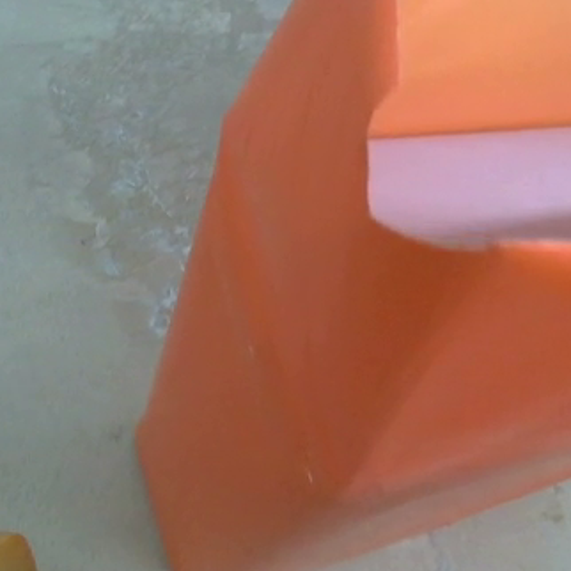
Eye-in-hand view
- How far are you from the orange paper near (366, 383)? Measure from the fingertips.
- 0.026 m away.
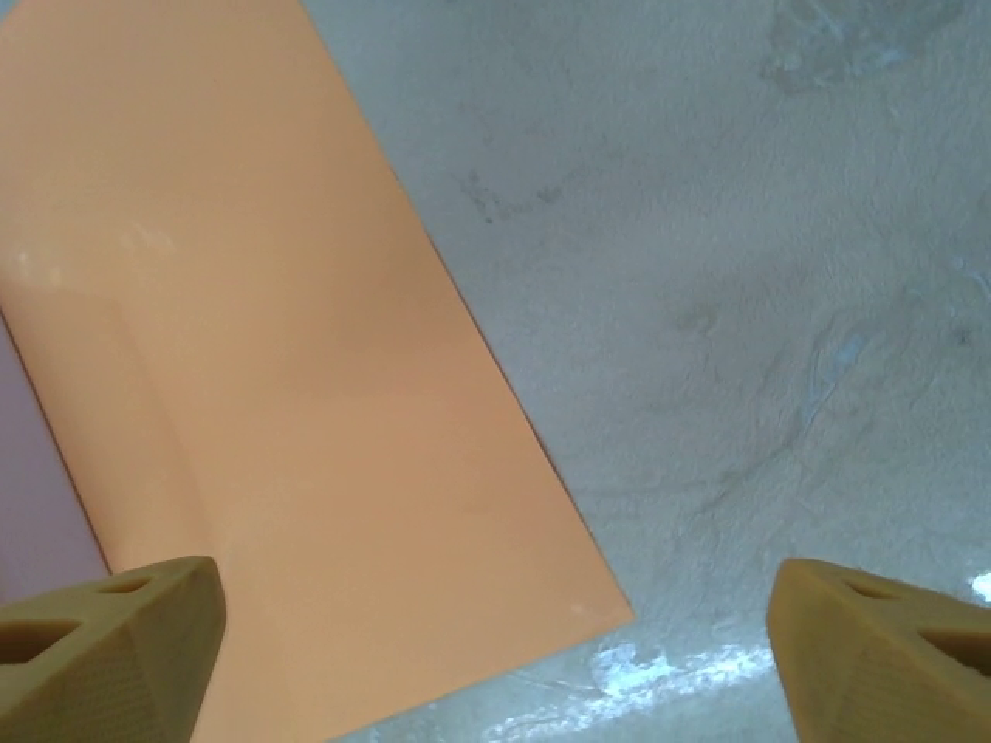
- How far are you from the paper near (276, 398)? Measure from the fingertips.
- 0.127 m away.
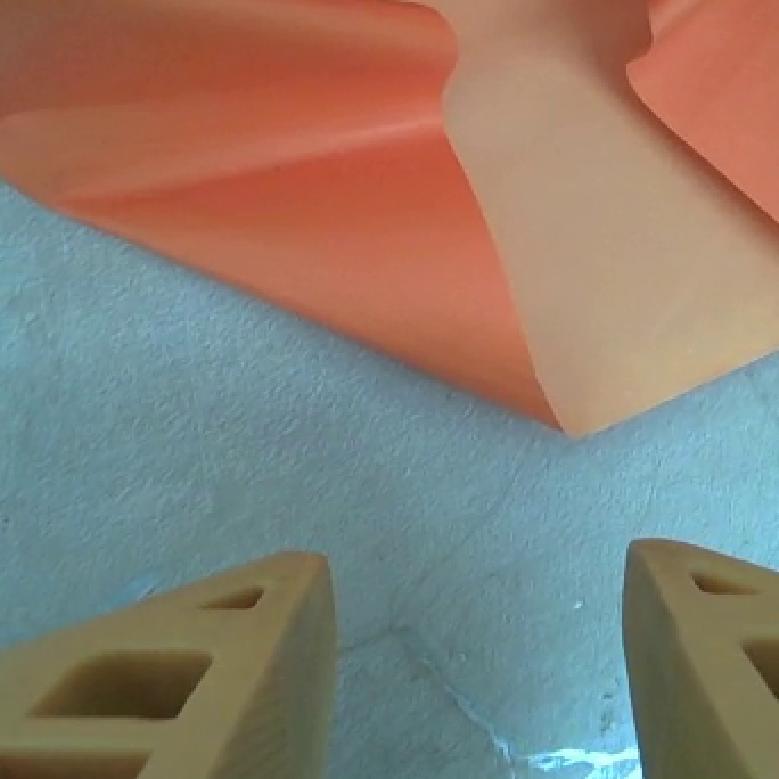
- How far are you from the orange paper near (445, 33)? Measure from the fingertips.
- 0.072 m away.
